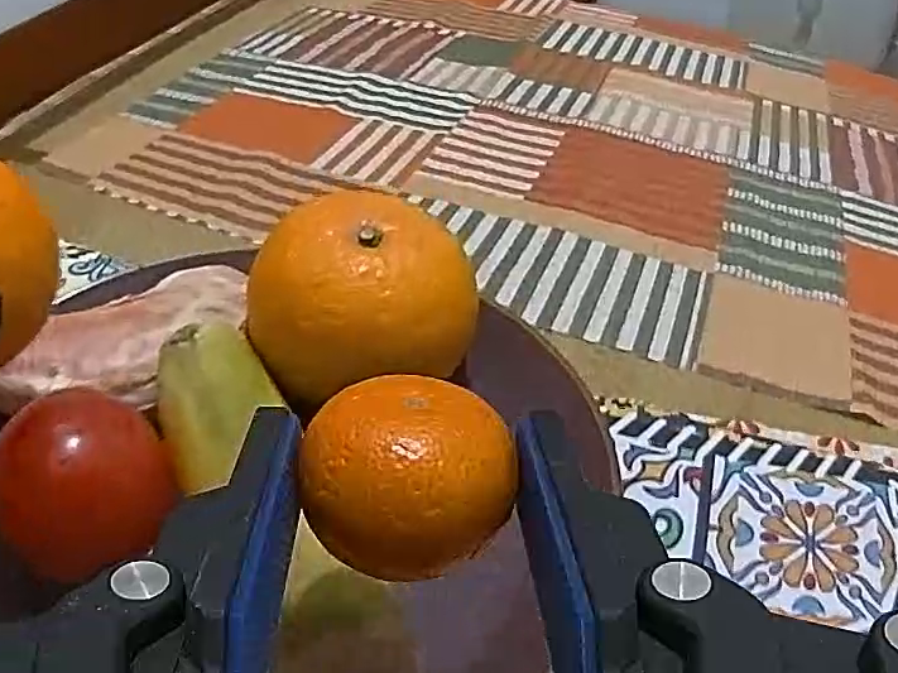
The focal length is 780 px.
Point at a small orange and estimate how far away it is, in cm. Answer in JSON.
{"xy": [408, 476], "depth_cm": 10.4}
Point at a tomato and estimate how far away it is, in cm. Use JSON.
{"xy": [80, 482], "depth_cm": 15.8}
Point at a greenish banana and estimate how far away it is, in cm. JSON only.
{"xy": [203, 407], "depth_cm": 18.2}
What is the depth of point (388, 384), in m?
0.117
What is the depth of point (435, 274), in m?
0.209
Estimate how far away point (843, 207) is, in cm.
70.5
